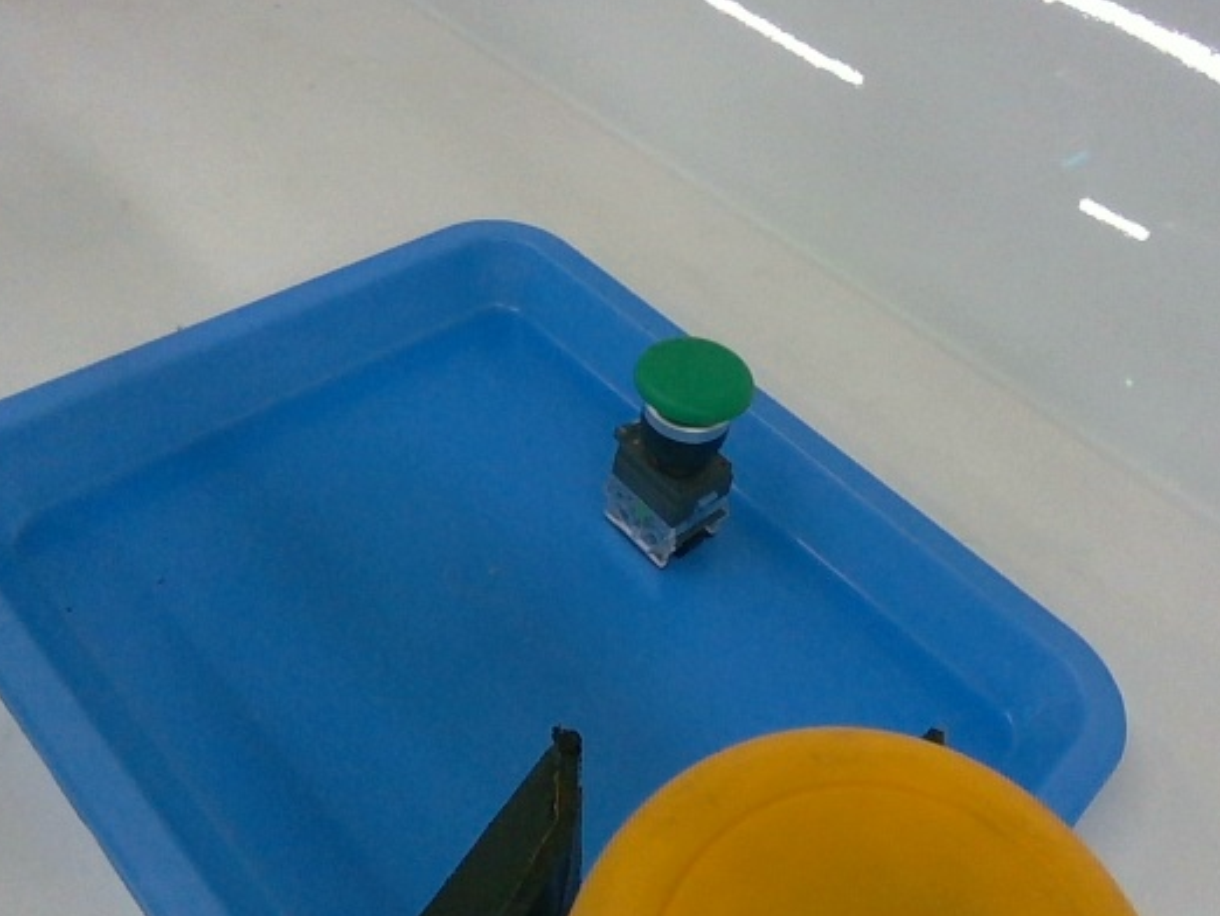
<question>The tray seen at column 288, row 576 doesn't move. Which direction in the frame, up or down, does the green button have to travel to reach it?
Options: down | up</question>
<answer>down</answer>
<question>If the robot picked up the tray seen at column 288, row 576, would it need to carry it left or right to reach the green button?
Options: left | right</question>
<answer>right</answer>
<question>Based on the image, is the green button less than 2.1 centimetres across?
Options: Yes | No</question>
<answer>No</answer>
